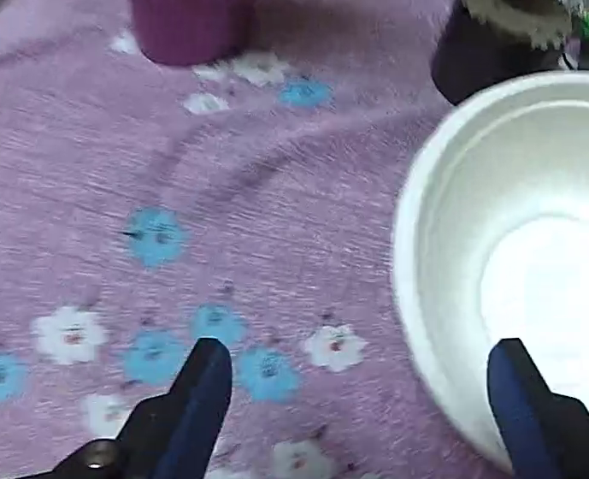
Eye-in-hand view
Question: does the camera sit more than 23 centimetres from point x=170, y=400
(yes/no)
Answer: No

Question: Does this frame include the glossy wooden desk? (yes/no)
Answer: No

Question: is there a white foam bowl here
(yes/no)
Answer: Yes

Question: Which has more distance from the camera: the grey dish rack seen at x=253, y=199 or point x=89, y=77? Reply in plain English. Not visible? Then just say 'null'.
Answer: null

